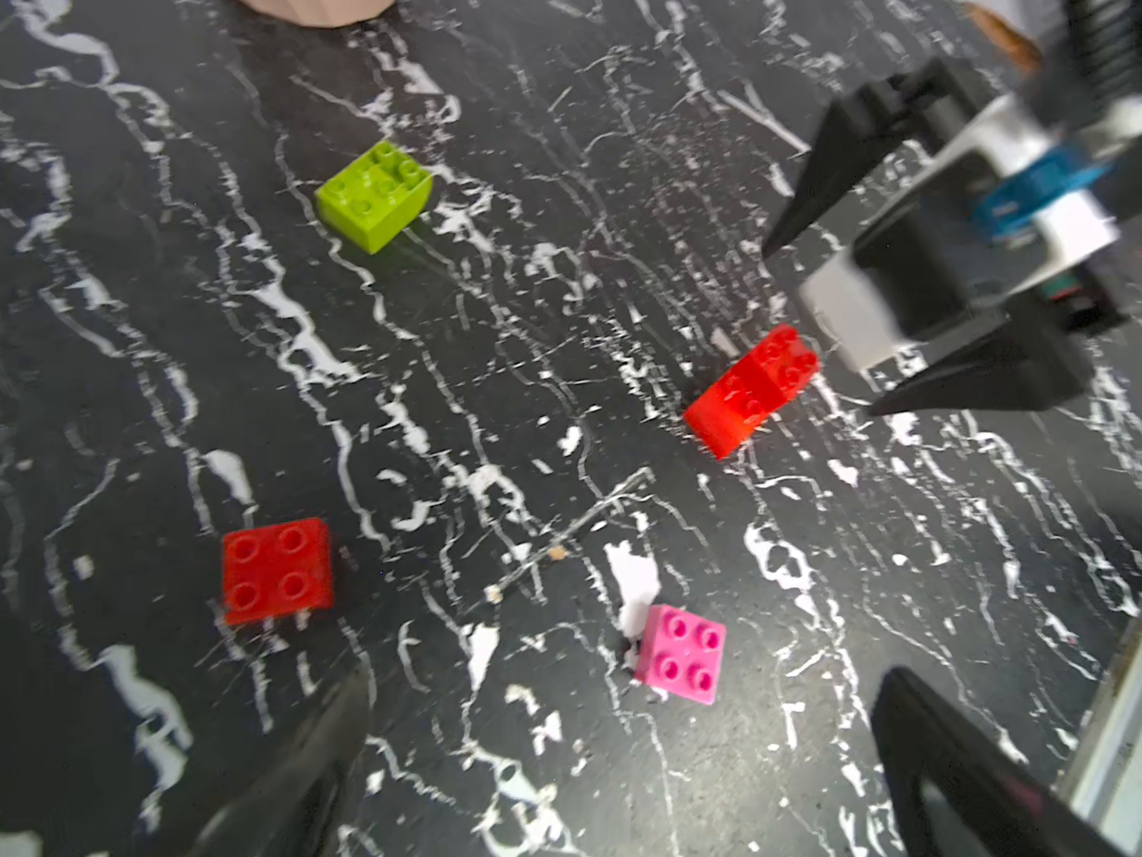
[request] The lime green studded plastic brick at [375, 196]: how long, in m?
[reply] 0.052 meters
[request] The single red studded plastic brick at [278, 570] vs the magenta pink studded plastic brick at [679, 652], which is nearer the lens?
[reply] the single red studded plastic brick
